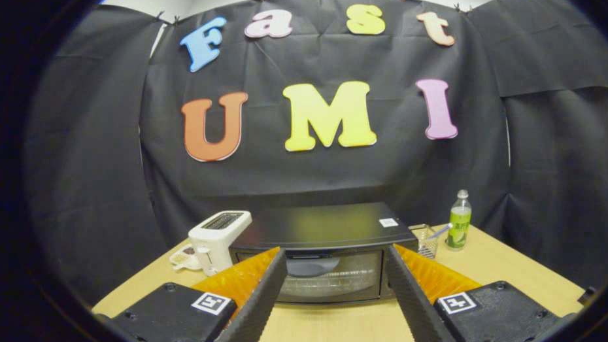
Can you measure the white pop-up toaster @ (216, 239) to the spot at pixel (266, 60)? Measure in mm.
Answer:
approx 827 millimeters
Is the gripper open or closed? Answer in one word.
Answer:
Open
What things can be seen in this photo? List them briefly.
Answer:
Colourful letters, black curtain, toaster oven, white appliance, bottle, table, gripper
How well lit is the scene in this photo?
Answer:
The scene is brightly and fairly evenly lit.
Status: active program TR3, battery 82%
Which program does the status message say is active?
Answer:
TR3
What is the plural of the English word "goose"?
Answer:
Geese
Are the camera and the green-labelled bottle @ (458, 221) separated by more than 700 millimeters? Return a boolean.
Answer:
False
